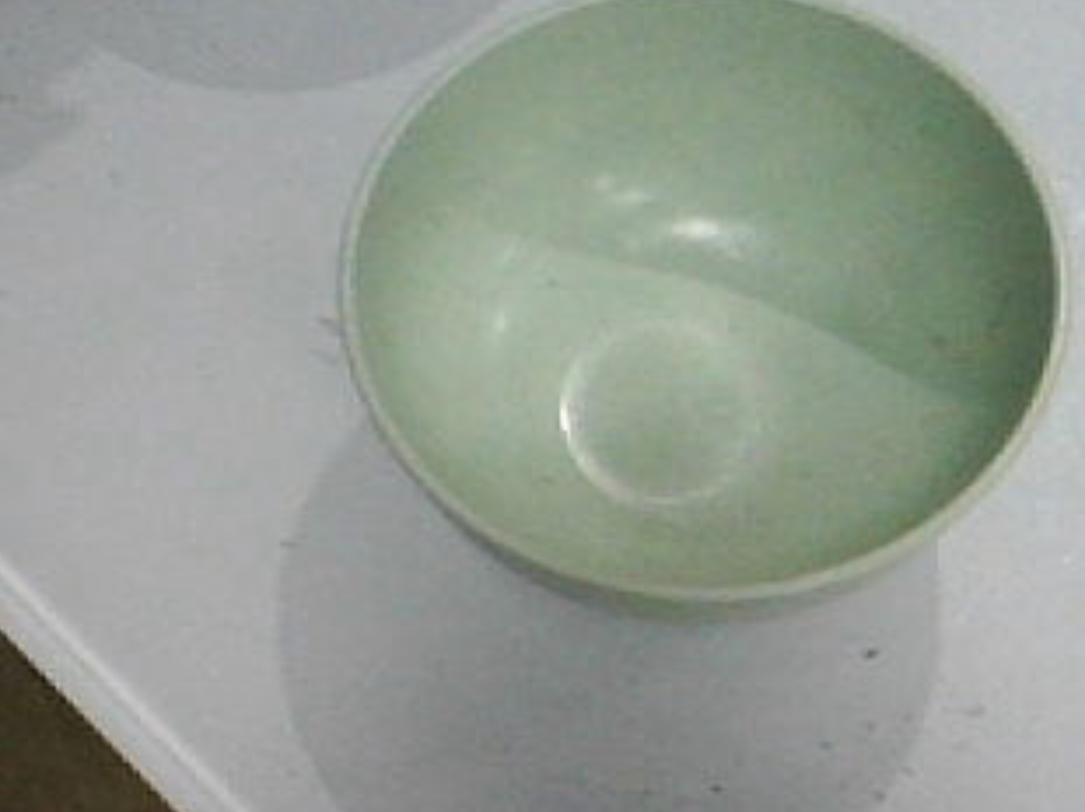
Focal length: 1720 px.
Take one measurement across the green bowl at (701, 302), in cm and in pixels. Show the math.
Actual span ≈ 12.8 cm
Opposite edges: (344, 297), (1058, 297)
Span in the image = 1058 - 344 = 714 px
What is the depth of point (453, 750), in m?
0.345
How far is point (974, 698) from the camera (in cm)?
34.8
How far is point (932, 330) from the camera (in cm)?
34.2
